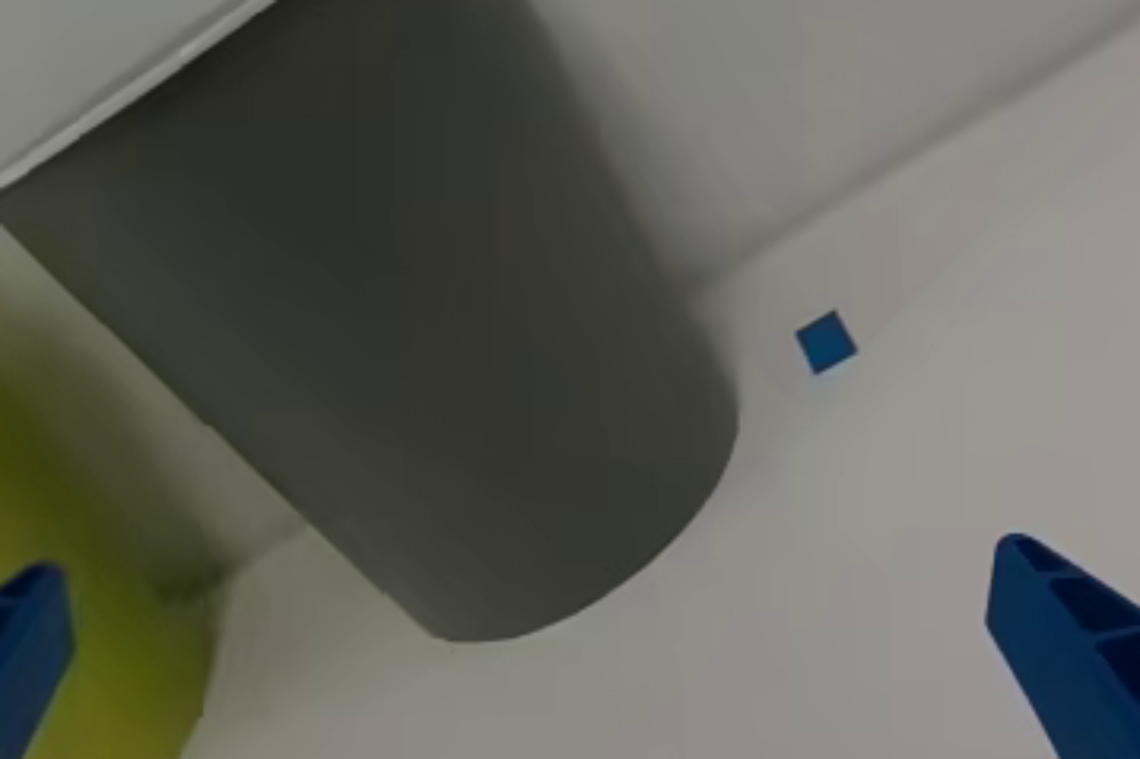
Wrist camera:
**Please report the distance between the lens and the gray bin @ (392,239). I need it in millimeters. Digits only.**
371

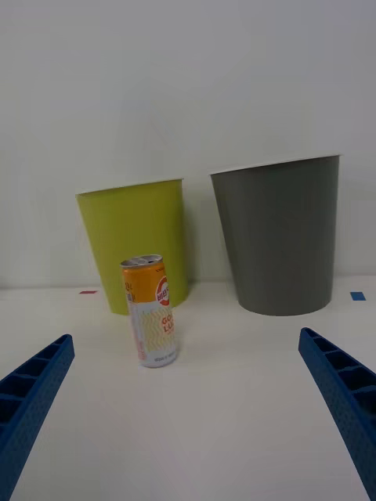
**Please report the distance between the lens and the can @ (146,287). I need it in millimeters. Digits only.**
355

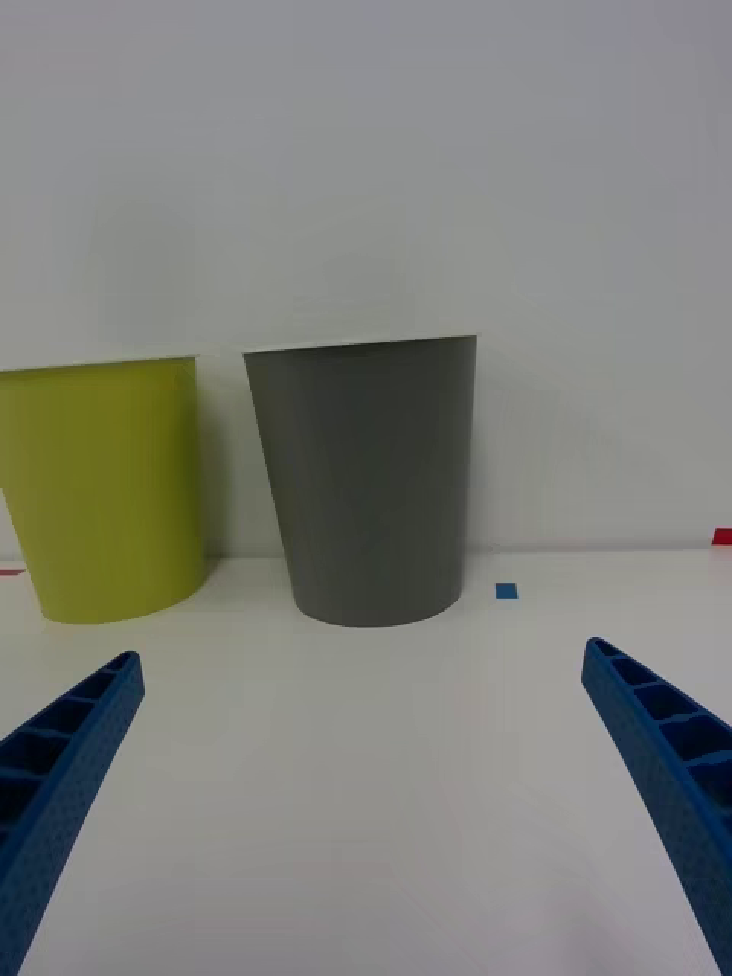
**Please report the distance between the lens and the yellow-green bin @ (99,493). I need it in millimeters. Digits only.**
502

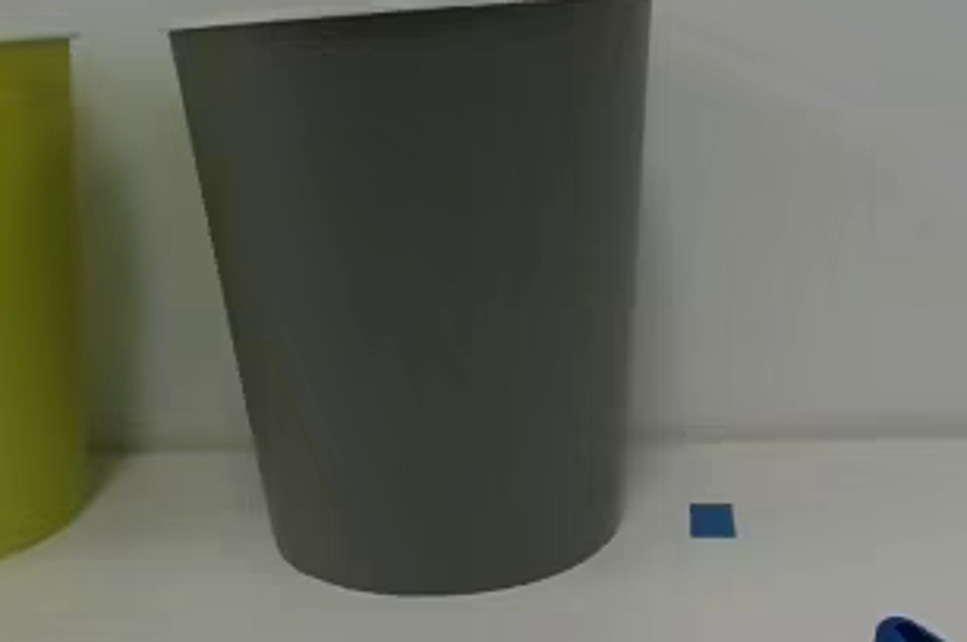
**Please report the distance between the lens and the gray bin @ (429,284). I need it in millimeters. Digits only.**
452

